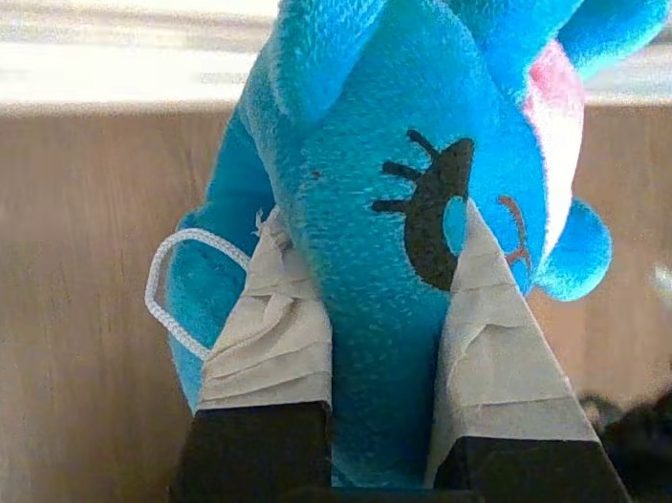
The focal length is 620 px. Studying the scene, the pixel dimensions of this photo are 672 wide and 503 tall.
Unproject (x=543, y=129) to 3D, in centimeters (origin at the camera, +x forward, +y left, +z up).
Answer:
(15.1, -5.0, 3.0)

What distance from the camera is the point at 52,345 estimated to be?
0.70 meters

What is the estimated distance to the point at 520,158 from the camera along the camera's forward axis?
0.450ft

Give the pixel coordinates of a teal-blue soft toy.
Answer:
[385,112]

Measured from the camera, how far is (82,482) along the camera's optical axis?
73.5 centimetres

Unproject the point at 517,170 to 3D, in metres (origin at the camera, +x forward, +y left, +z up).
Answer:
(0.137, -0.040, 0.018)

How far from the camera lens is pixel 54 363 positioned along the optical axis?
2.319 feet

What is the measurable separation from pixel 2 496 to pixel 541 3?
752mm

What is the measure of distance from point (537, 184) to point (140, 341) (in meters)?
0.71

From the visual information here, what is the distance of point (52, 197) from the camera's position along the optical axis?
2.278 ft

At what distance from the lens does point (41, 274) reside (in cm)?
69.2

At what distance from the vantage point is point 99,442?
74.7cm

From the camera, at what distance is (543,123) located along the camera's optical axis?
0.15 m
